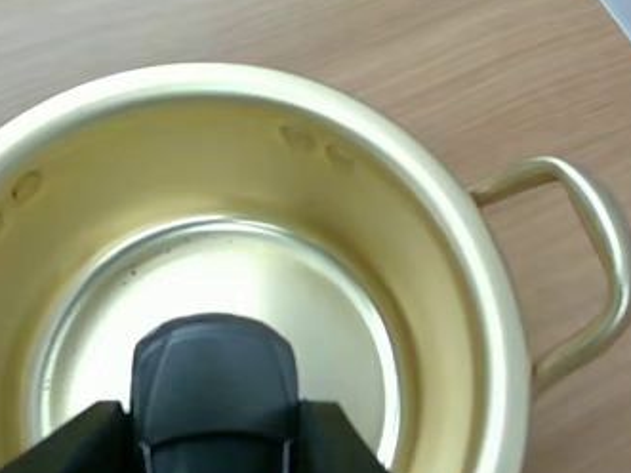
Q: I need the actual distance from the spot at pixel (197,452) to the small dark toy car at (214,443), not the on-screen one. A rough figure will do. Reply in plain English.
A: It's about 3 mm.
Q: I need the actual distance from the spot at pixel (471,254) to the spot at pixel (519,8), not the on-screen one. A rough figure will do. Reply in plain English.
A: It's about 162 mm.
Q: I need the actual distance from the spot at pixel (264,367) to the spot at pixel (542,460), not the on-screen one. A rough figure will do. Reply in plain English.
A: It's about 163 mm.
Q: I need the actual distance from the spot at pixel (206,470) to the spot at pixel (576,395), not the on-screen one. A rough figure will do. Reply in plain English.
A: It's about 181 mm.
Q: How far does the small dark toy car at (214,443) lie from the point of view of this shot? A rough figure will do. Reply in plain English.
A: The camera is 106 mm from the small dark toy car at (214,443).
